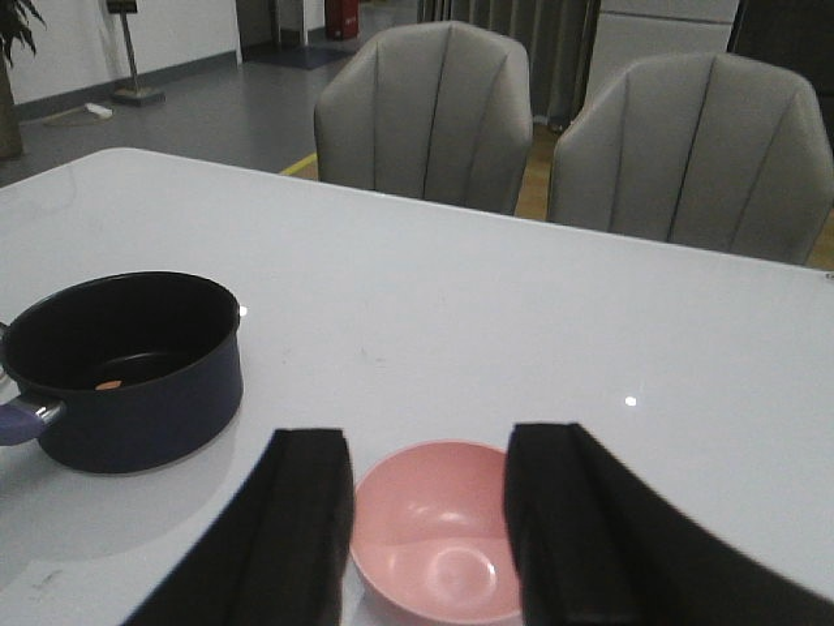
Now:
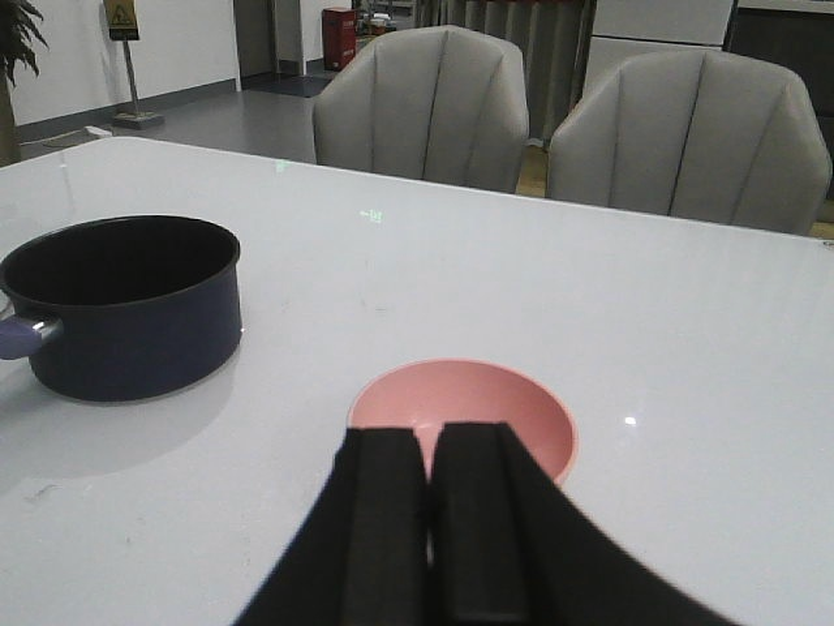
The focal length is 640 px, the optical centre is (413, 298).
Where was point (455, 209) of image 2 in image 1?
[456, 234]
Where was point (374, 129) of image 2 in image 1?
[376, 129]
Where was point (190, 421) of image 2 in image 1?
[192, 495]
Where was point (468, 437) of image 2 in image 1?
on the gripper
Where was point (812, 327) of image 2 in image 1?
[810, 378]
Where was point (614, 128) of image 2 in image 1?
[619, 134]
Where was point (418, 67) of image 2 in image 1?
[421, 66]
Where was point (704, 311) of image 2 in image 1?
[703, 358]
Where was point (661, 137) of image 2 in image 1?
[666, 144]
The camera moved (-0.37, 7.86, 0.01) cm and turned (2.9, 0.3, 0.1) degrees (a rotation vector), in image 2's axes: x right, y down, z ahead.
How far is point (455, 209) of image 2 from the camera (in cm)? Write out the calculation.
In image 1: (456, 234)
Lens distortion: small
Corrected for the turn = (456, 234) rotated by (-2.9, -0.3, -0.1) degrees = (452, 267)
Parallax in y = 267 − 209 = 58 px
Pixels from centre = 267 − 298 = -31 px
Depth = (focal length × move down − pixels from centre × move ahead) / parallax = (640 × 7.86 − (-31) × 0.01) / 58 = (5030.4 − (-0.31)) / 58 = 5030.71 / 58 = 86.7 cm
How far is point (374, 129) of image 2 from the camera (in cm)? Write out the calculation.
In image 1: (376, 129)
Lens distortion: small
Corrected for the turn = (376, 129) rotated by (-2.9, -0.3, -0.1) degrees = (373, 163)
Parallax in y = 163 − 129 = 34 px
Pixels from centre = 163 − 298 = -135 px
Depth = (focal length × move down − pixels from centre × move ahead) / parallax = (640 × 7.86 − (-135) × 0.01) / 34 = (5030.4 − (-1.35)) / 34 = 5031.75 / 34 = 148.0 cm
